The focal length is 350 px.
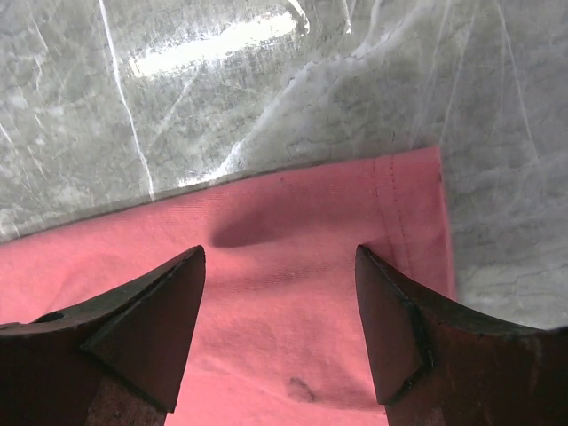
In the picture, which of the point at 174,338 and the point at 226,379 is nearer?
the point at 174,338

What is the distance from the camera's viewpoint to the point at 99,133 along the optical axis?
154 millimetres

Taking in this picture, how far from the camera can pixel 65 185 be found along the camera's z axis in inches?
6.92

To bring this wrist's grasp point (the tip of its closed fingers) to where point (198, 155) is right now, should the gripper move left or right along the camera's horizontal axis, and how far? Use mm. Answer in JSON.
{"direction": "left", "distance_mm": 34}

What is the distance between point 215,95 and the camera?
0.131 meters

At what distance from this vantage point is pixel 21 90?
15.2cm

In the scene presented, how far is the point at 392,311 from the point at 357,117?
0.219ft

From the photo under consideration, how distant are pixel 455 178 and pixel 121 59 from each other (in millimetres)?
133

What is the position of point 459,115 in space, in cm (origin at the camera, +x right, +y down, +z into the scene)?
(5.5, -3.1, 11.3)

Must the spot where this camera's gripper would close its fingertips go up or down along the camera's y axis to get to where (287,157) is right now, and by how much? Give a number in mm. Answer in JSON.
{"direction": "up", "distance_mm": 39}

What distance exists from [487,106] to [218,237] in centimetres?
11.9

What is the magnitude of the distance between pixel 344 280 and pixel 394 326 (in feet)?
0.221

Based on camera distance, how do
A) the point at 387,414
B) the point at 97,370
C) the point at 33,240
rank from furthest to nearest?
the point at 33,240
the point at 387,414
the point at 97,370

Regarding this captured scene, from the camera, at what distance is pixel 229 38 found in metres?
0.119

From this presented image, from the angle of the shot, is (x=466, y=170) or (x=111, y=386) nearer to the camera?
(x=111, y=386)

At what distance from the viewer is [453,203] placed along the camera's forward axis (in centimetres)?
12.9

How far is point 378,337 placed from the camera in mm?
107

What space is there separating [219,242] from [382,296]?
8.7cm

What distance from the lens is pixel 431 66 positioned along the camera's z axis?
0.355ft

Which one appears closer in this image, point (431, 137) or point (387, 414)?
point (387, 414)

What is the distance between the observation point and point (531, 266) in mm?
135

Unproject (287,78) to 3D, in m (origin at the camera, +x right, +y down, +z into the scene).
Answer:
(-0.001, -0.046, 0.121)

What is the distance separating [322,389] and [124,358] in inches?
5.63

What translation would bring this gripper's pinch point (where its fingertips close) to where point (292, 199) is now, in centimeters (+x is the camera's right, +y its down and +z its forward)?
(0.6, -2.3, -0.5)

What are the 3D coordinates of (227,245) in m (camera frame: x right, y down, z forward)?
(-0.030, 0.016, 0.164)

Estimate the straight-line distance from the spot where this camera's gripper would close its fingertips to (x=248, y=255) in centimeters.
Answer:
2.1

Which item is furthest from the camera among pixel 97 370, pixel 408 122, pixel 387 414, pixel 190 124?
pixel 190 124
